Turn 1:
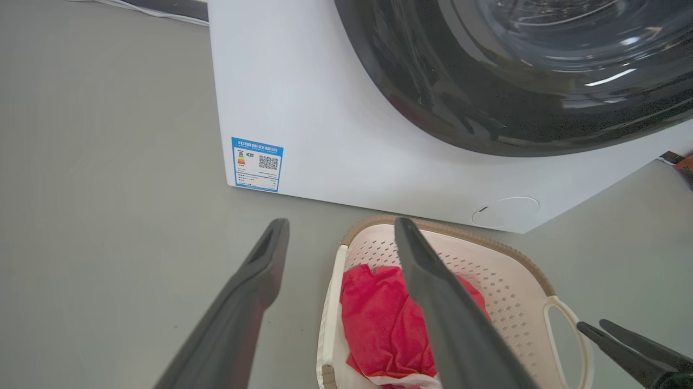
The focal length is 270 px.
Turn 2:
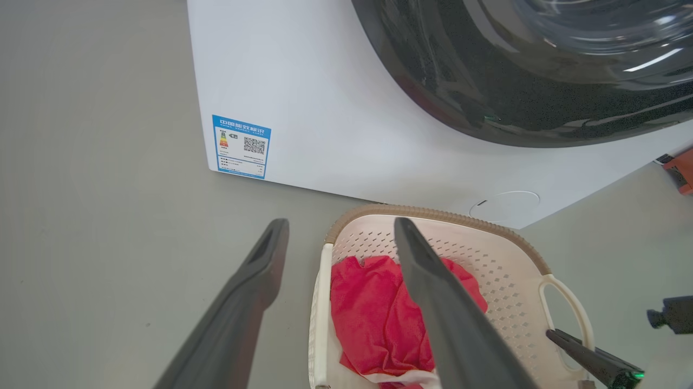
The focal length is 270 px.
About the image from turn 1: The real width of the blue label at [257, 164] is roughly 72 mm.
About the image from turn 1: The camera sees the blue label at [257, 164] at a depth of 421 mm.
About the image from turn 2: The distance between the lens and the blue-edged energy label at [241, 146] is 378 mm.
